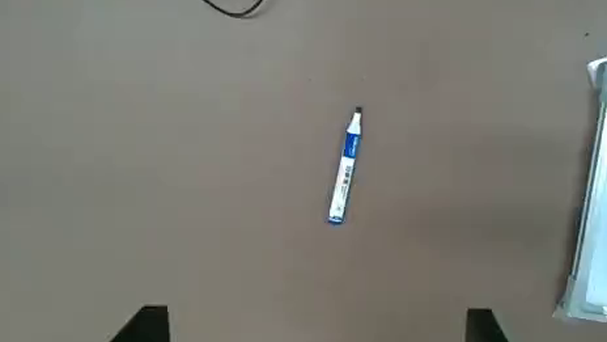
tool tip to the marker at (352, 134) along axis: 42.1 cm
